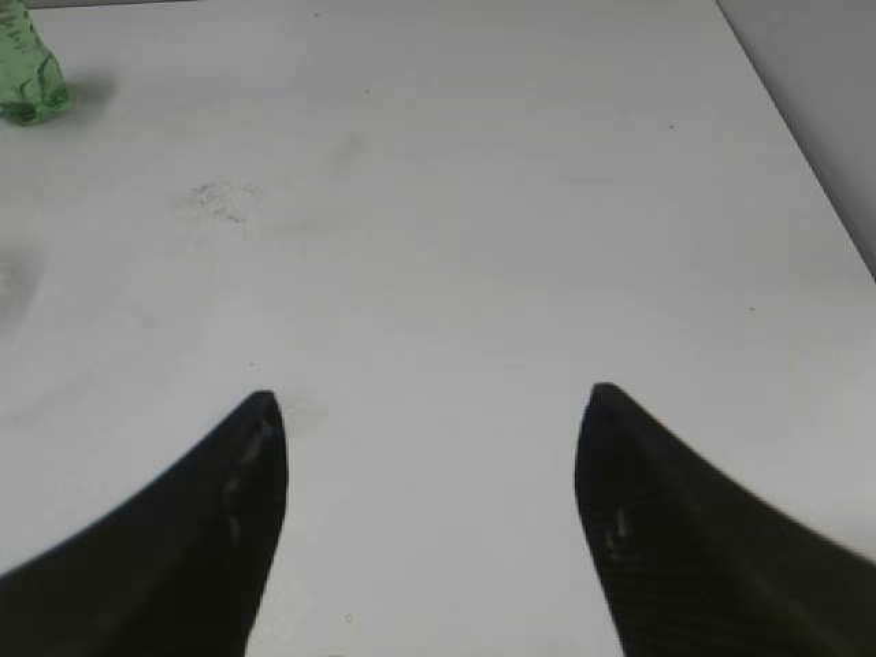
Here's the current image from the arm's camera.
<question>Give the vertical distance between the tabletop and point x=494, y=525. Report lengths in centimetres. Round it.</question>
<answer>roughly 0 cm</answer>
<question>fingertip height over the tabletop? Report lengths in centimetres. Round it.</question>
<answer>roughly 22 cm</answer>
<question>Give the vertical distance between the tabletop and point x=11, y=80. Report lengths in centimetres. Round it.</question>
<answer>roughly 4 cm</answer>
